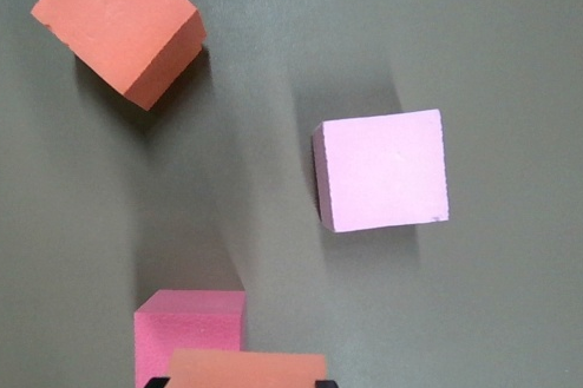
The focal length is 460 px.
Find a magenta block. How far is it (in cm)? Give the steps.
Pixel: (379, 165)
Endpoints: (375, 117), (387, 226)
Size in the image = √((387 − 375)² + (226 − 117)²) = 110 px
Actual size ≈ 5.8 cm
Distance from the camera = focal length × actual size ÷ size in the image = 460 × 5.8 ÷ 110 = 24.3 cm
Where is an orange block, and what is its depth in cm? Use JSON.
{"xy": [111, 8], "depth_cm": 22.9}
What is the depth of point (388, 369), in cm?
32.1
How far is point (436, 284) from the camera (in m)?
0.314
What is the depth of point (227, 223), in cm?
30.5
